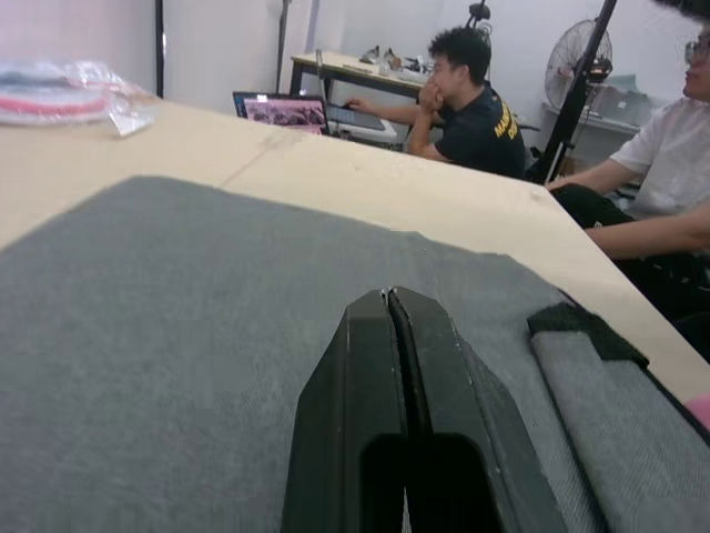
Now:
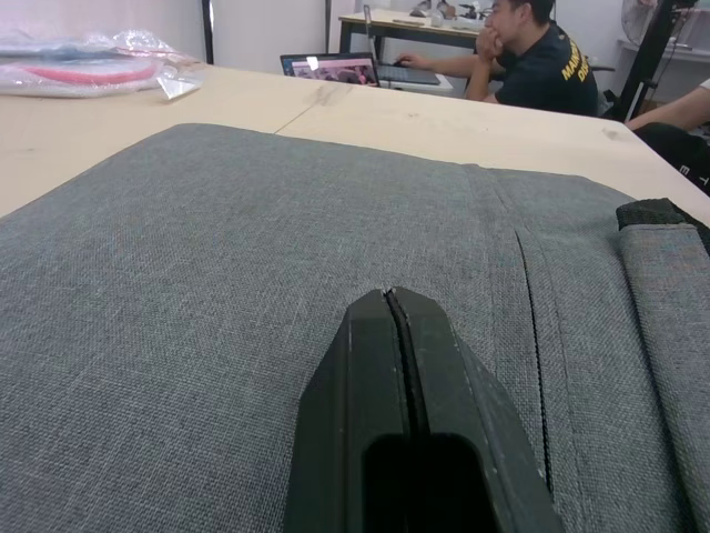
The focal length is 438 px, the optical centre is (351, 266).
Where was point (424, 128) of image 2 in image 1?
[370, 182]
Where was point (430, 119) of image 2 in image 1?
[376, 173]
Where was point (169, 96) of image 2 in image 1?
[120, 132]
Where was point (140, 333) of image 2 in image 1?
[124, 410]
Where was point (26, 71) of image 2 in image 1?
out of view
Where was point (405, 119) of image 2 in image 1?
[353, 172]
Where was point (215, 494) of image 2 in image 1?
out of view
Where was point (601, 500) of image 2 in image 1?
out of view
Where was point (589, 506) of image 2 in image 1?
out of view
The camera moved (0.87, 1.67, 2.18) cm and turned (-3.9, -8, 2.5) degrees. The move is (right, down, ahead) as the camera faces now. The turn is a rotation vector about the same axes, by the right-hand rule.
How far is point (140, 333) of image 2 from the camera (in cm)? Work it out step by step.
Same point in image 1: (124, 410)
Lens distortion: small
Corrected for the turn = (124, 410) rotated by (3.9, 8, -2.5) degrees = (206, 378)
Shift in x = 206 - 140 = 66 px
Pixels from centre = 206 - 351 = -145 px
Depth = (focal length * move right - pixels from centre * move ahead) / shift = (438 * 0.87 - (-145) * 2.18) / 66 = (381.06 - (-316.1)) / 66 = 697.16 / 66 = 10.6 cm
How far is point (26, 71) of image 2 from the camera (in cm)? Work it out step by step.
Same point in image 1: out of view, so can't triangulate
Depth ≈ 46.3 cm
